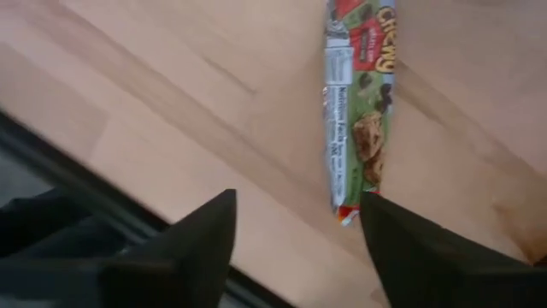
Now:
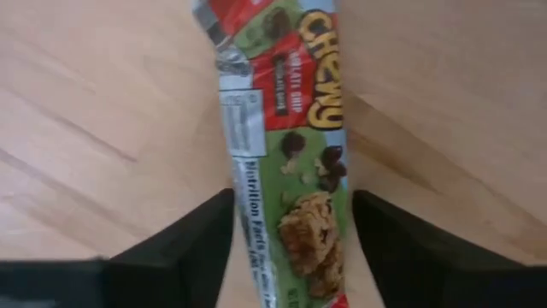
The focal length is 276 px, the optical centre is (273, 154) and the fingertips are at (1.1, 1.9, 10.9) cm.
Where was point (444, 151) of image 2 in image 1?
[447, 96]
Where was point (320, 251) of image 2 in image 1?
[373, 149]
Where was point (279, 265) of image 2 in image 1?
[350, 151]
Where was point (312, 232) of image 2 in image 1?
[370, 135]
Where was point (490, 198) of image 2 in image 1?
[474, 129]
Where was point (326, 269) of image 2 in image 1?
[373, 163]
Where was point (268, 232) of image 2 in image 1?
[347, 130]
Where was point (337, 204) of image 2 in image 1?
[384, 122]
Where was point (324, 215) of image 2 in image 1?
[377, 126]
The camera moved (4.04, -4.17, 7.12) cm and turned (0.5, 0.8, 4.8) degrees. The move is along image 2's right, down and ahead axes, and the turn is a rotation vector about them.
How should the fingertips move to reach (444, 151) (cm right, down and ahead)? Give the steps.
Same point in image 1: (447, 96)
Lens distortion: small
Without the rotation = (447, 96) rotated by (-0.5, -0.8, -4.8) degrees = (436, 85)
Parallax in y = 85 - 151 = -66 px
Pixels from centre = 85 - 154 = -69 px
Depth = (focal length * move down - pixels from centre * move ahead) / parallax = (276 * (-4.17) - (-69) * 7.12) / (-66) = (-1150.92 - (-491.28)) / (-66) = -659.64 / (-66) = 10.0 cm
Right of the camera = (x - centre x) * depth / focal length = (444 - 273) * 10.0 / 276 = 6.2 cm
Down from the camera = (y - centre y) * depth / focal length = (151 - 154) * 10.0 / 276 = -0.1 cm
Offset = (right, down, depth) - fingertips = (6.2, -0.1, 10.0) - (1.1, 1.9, 10.9) = (5.1, -2.0, -0.9) cm
Between the fingers? no
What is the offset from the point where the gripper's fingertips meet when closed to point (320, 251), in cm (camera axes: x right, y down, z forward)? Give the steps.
Same point in image 1: (373, 149)
Lens distortion: small
Without the rotation = (373, 149) rotated by (-0.5, -0.8, -4.8) degrees = (368, 143)
Parallax in y = 143 - 251 = -108 px
Pixels from centre = 143 - 154 = -11 px
Depth = (focal length * move down - pixels from centre * move ahead) / parallax = (276 * (-4.17) - (-11) * 7.12) / (-108) = (-1150.92 - (-78.32)) / (-108) = -1072.6 / (-108) = 9.9 cm
Right of the camera = (x - centre x) * depth / focal length = (320 - 273) * 9.9 / 276 = 1.7 cm
Down from the camera = (y - centre y) * depth / focal length = (251 - 154) * 9.9 / 276 = 3.5 cm
Offset = (right, down, depth) - fingertips = (1.7, 3.5, 9.9) - (1.1, 1.9, 10.9) = (0.6, 1.6, -1.0) cm
Between the fingers? maybe
